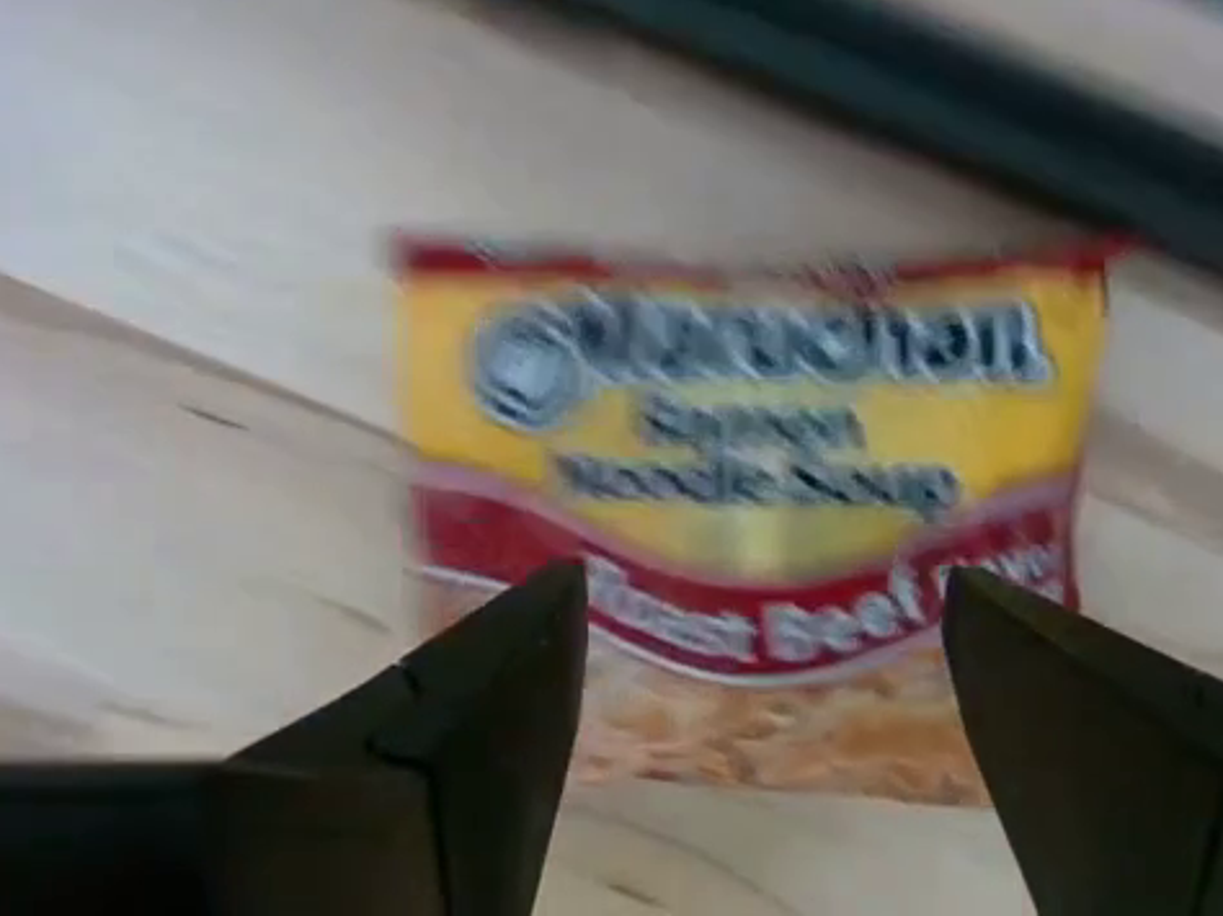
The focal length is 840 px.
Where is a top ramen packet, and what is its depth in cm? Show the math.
Location: (780, 437)
Opposite edges: (415, 520), (1068, 522)
Size in pixels = √((1068 − 415)² + (522 − 520)²) = 653 px
Actual size ≈ 11.8 cm
Distance from the camera = focal length × actual size / size in pixels = 840 × 11.8 / 653 = 15.2 cm
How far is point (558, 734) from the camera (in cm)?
9.1
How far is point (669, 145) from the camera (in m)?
0.174
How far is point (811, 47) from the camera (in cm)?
15.7
